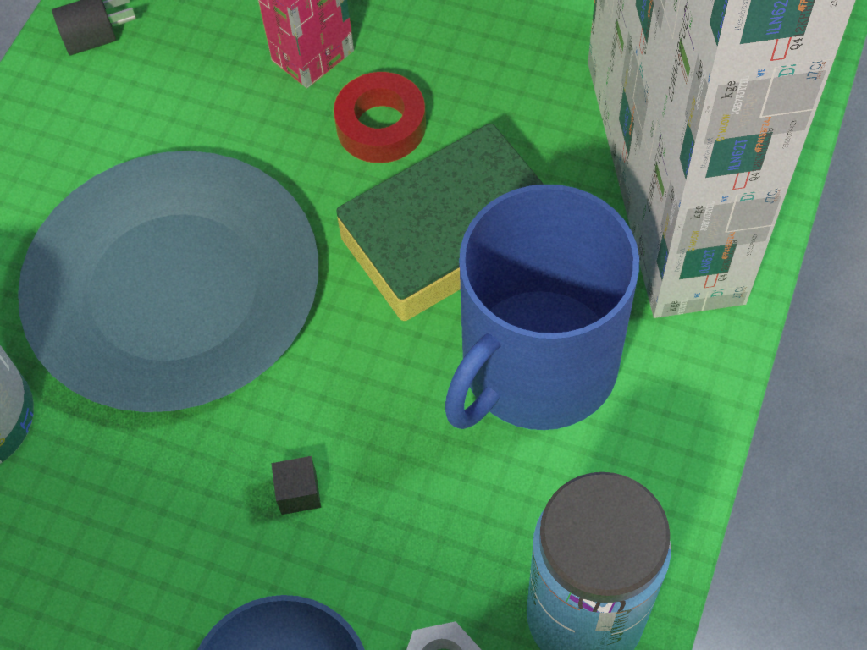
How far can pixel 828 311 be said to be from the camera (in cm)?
160.2

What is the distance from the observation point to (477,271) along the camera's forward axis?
72.7 centimetres

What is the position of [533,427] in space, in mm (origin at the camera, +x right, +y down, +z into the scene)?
(57, 58, 750)

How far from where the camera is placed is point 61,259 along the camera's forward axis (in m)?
0.803

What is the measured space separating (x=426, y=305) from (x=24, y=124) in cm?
30.1

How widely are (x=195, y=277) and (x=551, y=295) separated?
0.708ft

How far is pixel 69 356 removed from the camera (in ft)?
2.524

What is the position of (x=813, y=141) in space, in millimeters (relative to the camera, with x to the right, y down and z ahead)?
(241, -116, 838)

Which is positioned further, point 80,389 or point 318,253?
point 318,253

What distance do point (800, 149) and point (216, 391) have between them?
1.129 ft

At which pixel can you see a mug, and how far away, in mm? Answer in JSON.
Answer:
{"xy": [542, 287], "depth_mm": 785}

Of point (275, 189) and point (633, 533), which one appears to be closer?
point (633, 533)

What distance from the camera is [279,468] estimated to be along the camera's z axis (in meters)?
0.722

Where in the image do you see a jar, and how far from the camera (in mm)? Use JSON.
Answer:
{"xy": [597, 564], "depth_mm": 574}

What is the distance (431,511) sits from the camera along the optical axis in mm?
731

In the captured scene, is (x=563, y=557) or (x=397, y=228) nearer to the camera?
(x=563, y=557)

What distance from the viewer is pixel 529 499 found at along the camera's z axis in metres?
0.732

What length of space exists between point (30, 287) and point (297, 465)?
0.205m

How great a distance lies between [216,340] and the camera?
78.2 centimetres
